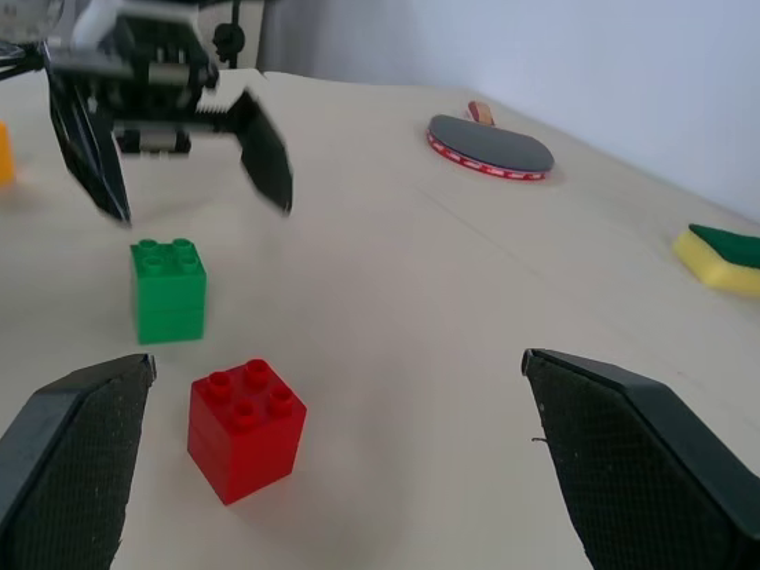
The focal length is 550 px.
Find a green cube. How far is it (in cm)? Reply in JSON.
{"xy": [168, 289], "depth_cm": 24.5}
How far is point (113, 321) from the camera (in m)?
0.269
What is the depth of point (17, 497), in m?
0.057
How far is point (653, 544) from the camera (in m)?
0.067
